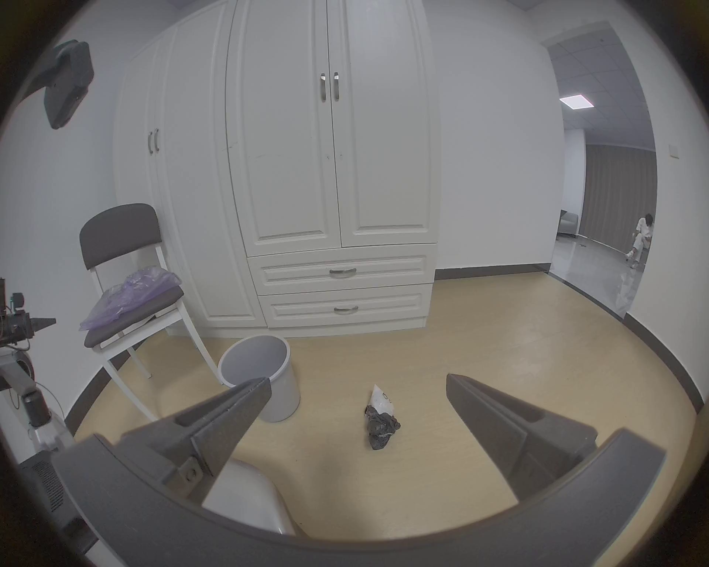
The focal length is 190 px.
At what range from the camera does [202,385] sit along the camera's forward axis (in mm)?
641

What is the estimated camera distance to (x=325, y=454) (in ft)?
1.466

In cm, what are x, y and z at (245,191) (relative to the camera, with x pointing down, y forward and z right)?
(-35.0, 61.7, -41.2)

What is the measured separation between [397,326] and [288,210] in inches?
28.57

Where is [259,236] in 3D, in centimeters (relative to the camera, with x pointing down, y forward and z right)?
(-18.8, 70.0, -37.6)

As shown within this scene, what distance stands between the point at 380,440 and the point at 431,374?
37.3 centimetres

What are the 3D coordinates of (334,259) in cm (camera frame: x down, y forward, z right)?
(-9.8, 76.0, -7.8)

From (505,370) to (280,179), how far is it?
1.174 metres

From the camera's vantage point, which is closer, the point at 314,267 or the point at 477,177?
the point at 314,267

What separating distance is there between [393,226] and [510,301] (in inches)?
41.88

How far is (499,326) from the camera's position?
2.960ft

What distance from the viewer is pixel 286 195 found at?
2.104 ft

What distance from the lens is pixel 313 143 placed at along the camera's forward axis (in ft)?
1.853

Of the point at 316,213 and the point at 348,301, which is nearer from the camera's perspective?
the point at 316,213

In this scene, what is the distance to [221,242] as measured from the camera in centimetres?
69.6

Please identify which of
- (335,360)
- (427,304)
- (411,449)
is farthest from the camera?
(427,304)

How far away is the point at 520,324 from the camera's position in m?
0.884

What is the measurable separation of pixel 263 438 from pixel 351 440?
285 mm

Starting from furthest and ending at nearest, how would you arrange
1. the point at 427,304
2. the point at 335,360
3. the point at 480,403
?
the point at 427,304 → the point at 335,360 → the point at 480,403

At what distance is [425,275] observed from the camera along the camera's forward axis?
812 millimetres

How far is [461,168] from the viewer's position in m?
1.095

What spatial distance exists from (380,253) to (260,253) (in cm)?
49.1

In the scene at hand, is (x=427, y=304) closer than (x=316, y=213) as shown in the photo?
No
